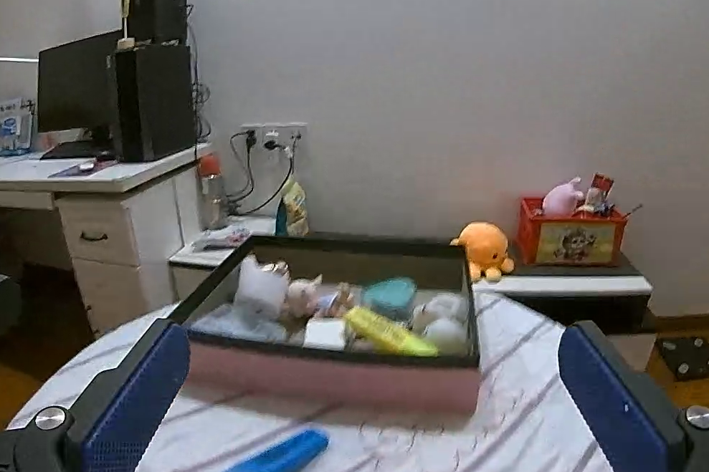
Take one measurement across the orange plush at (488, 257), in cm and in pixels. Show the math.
Physical size: about 17.3 cm
Opposite edges: (469, 223), (500, 277)
Apparent size = sqrt((500 - 469)^2 + (277 - 223)^2) = 62 px
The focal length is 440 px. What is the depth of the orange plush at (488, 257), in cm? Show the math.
Depth = focal length * physical size / apparent size = 440 * 17.3 / 62 = 122.8 cm
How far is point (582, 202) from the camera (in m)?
1.319
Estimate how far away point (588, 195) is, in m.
1.325
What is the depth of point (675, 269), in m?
1.391
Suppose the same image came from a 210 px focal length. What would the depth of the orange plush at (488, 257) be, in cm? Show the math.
Depth = focal length * physical size / apparent size = 210 * 17.3 / 62 = 58.6 cm
